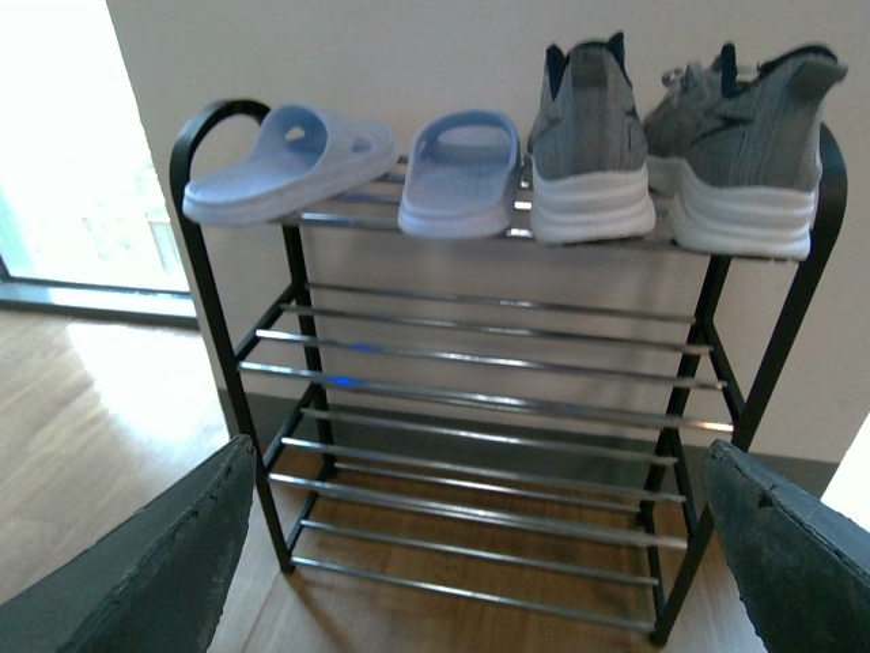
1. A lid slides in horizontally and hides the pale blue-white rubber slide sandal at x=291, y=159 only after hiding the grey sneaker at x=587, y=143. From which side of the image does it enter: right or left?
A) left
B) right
B)
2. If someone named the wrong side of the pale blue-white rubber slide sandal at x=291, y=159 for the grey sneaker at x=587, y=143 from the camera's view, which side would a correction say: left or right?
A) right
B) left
A)
